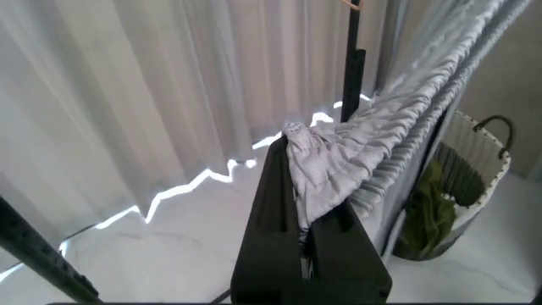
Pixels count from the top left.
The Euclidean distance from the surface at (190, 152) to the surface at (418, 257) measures 105.0 centimeters.
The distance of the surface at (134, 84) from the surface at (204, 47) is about 30.8 centimeters.
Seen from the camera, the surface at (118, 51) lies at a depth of 94.7 centimeters.
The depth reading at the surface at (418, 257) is 99.1 centimeters.
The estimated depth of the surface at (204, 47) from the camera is 111.0 centimeters.
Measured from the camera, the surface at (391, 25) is 155.2 centimeters away.
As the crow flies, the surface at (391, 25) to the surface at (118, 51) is 140.1 centimeters.
